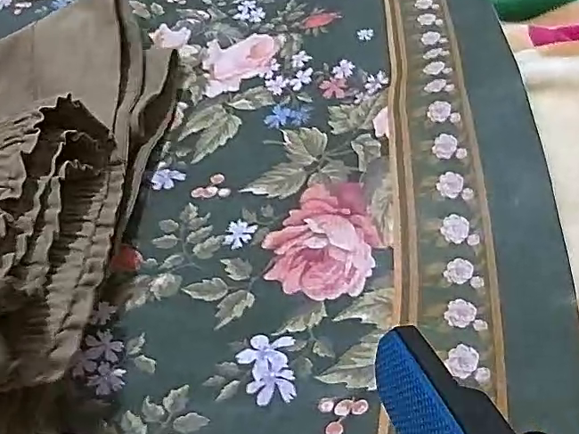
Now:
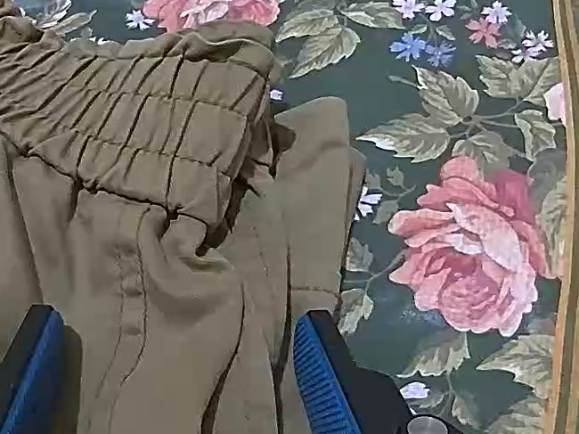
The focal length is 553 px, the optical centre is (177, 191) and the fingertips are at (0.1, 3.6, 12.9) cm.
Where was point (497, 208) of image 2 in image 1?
[338, 212]
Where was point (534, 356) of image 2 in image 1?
[377, 303]
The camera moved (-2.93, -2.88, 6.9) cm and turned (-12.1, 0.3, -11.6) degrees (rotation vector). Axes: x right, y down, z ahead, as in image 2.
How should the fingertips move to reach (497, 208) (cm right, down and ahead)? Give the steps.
Match in image 1: (338, 212)
Lens distortion: too large to triangulate
Depth ≈ 14.3 cm
Right of the camera ≈ 9.4 cm
Down from the camera ≈ 0.5 cm
Offset = (right, down, depth) - fingertips = (9.4, 0.5, 14.3) - (0.1, 3.6, 12.9) = (9.3, -3.1, 1.4) cm
Between the fingers? no
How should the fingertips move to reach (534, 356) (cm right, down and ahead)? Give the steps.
Match in image 1: (377, 303)
Lens distortion: too large to triangulate
Depth ≈ 11.4 cm
Right of the camera ≈ 9.1 cm
Down from the camera ≈ 4.2 cm
Offset = (right, down, depth) - fingertips = (9.1, 4.2, 11.4) - (0.1, 3.6, 12.9) = (9.0, 0.6, -1.5) cm
Between the fingers? no
